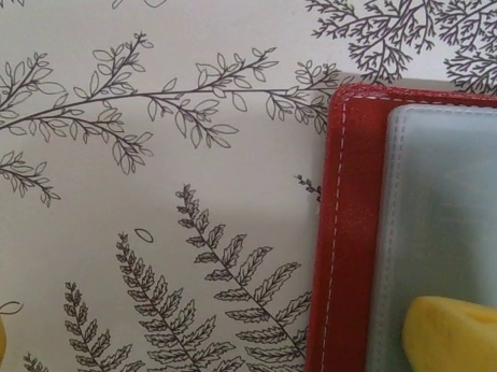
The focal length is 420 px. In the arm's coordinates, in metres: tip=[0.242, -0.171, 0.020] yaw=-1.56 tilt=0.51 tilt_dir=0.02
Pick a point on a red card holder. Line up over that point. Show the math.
Red card holder: at (361, 106)
Where the gripper would land: (209, 307)
Gap right in the picture ≈ 0.037 m
Gap up in the picture ≈ 0.048 m
Picture right, in the arm's axes = (cos(yaw), sin(yaw)) = (cos(-1.56), sin(-1.56)) = (0.011, -1.000)
Picture up, in the arm's axes = (-sin(yaw), cos(yaw)) = (1.000, 0.011)
Move = gap right × picture right + gap up × picture up = 0.037 × (0.011, -1.000) + 0.048 × (1.000, 0.011) = (0.048, -0.036) m
New position = tip + move = (0.242, -0.171) + (0.048, -0.036) = (0.290, -0.207) m
Distance to move = √(0.048² + (-0.036)²) = 0.060 m
Lined up to begin with (within 0.02 m)? 0.060 ≥ 0.02, so no
